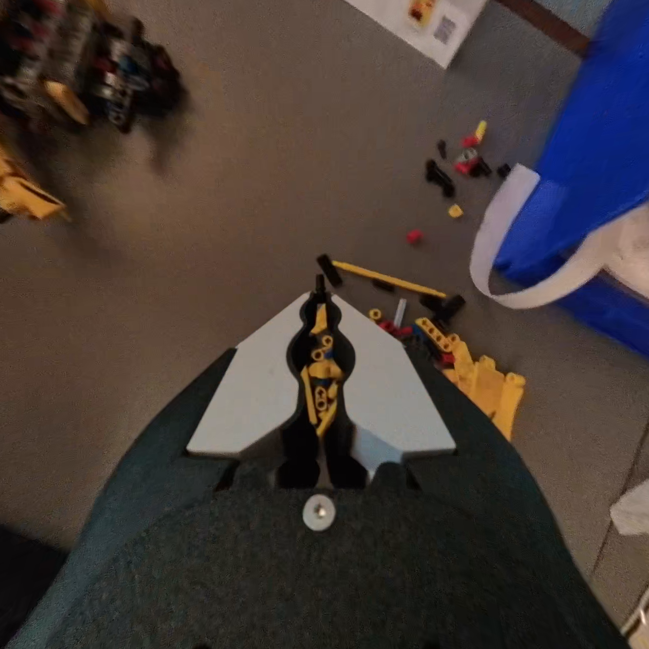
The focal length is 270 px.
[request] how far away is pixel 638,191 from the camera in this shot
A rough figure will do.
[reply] That's 11 centimetres.
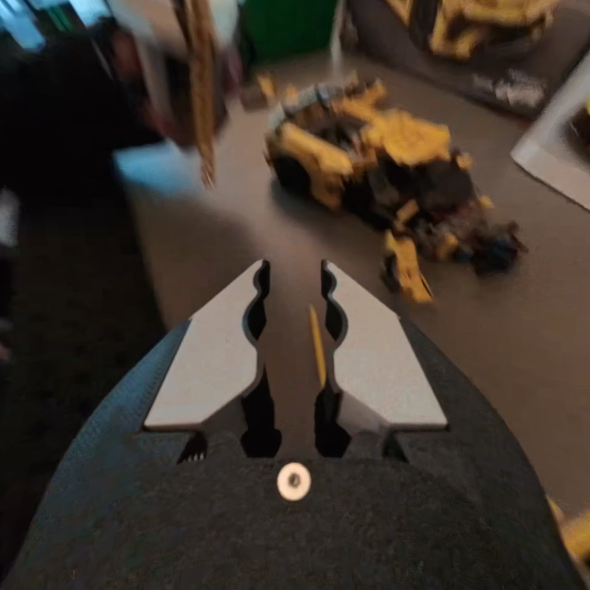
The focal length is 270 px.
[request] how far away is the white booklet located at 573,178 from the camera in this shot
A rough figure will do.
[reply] That's 28 centimetres.
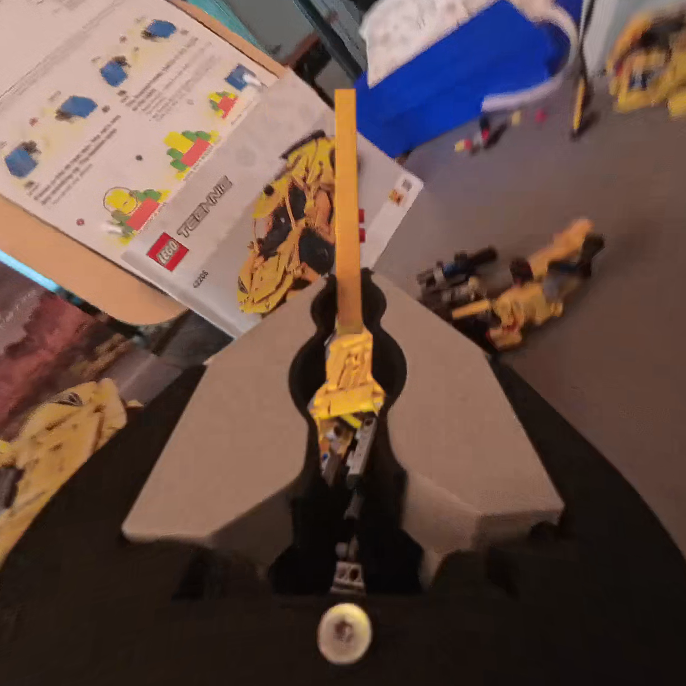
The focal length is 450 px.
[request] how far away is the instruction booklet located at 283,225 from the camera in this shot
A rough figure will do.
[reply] That's 44 centimetres.
